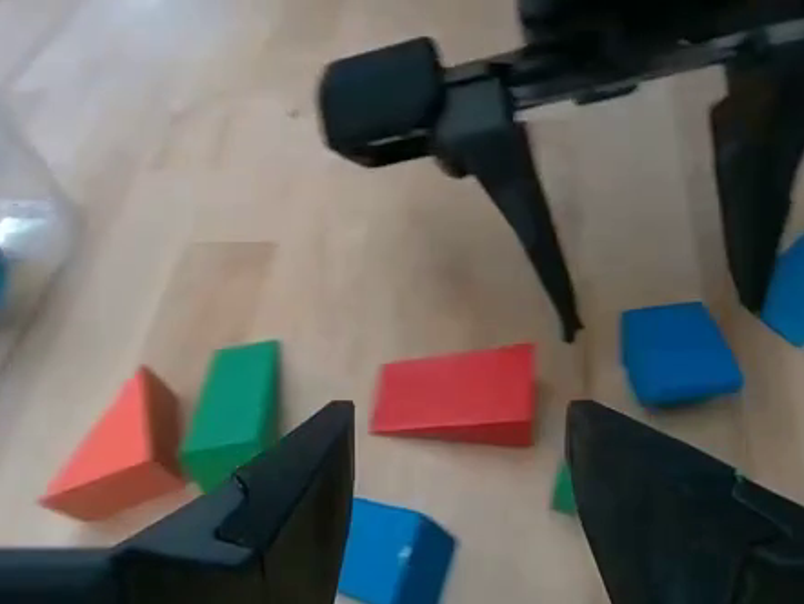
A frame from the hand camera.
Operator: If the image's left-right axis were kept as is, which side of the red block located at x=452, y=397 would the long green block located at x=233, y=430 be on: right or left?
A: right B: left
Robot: B
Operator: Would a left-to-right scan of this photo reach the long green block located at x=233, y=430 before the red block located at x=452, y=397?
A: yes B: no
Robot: A
